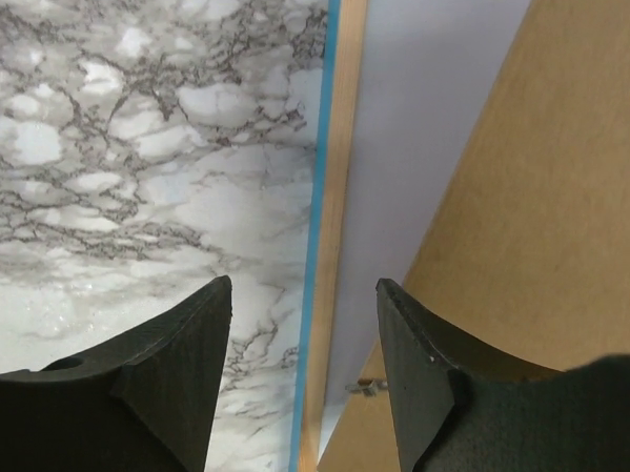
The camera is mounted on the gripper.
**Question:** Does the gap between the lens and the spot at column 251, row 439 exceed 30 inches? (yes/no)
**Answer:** no

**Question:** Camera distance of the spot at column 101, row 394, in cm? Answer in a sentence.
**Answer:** The range from the camera to the spot at column 101, row 394 is 6.3 centimetres.

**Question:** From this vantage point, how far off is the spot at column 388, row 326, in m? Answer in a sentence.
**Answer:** Along the camera's viewing axis, the spot at column 388, row 326 is 0.126 metres out.

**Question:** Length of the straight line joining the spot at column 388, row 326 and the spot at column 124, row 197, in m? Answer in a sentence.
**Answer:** From the spot at column 388, row 326 to the spot at column 124, row 197 it is 0.165 metres.

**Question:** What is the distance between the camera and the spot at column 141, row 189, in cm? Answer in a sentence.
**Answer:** Relative to the camera, the spot at column 141, row 189 sits at a depth of 22.4 centimetres.

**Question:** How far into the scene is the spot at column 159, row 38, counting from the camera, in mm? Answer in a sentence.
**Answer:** In camera coordinates, the spot at column 159, row 38 has a depth of 204 millimetres.

